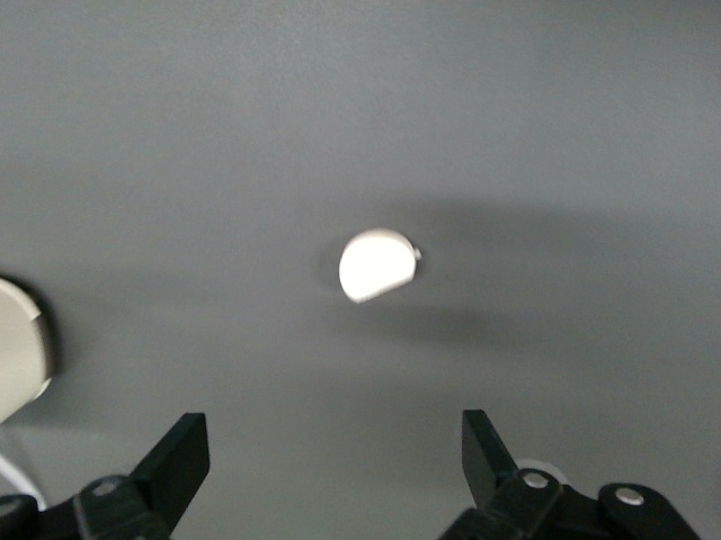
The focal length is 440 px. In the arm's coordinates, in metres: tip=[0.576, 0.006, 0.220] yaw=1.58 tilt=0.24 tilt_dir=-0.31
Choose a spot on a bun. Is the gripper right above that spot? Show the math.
Bun: pixel (376, 266)
Where the gripper would land: (370, 273)
Offset right in the picture ≈ 0.005 m
Offset up in the picture ≈ 0.006 m
Picture right, in the arm's axes = (cos(yaw), sin(yaw)) = (cos(1.58), sin(1.58)) = (-0.009, 1.000)
Picture up, in the arm's axes = (-sin(yaw), cos(yaw)) = (-1.000, -0.009)
Move = offset right * picture right + offset up * picture up = 0.005 * (-0.009, 1.000) + 0.006 * (-1.000, -0.009) = (-0.006, 0.005) m
New position = tip + move = (0.576, 0.006) + (-0.006, 0.005) = (0.570, 0.011) m
Distance to move = sqrt((-0.006)^2 + 0.005^2) = 0.008 m
Lined up (within 0.02 m)? 0.008 < 0.02, so yes
